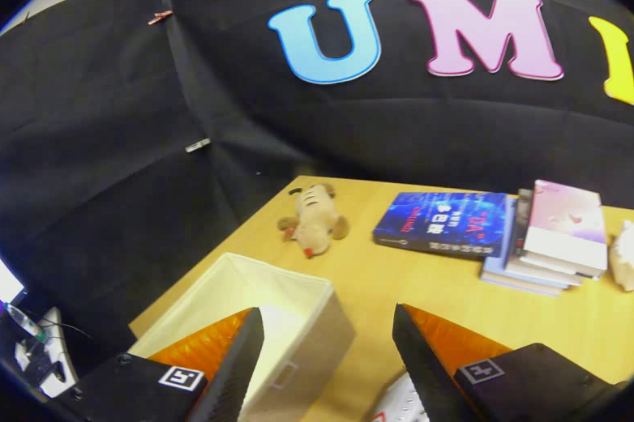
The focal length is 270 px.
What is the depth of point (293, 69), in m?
0.754
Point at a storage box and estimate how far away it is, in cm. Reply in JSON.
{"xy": [308, 330], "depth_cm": 25.3}
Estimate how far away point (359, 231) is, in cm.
63.3
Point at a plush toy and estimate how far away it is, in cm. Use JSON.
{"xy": [319, 224], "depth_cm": 60.7}
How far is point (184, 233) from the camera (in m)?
0.987
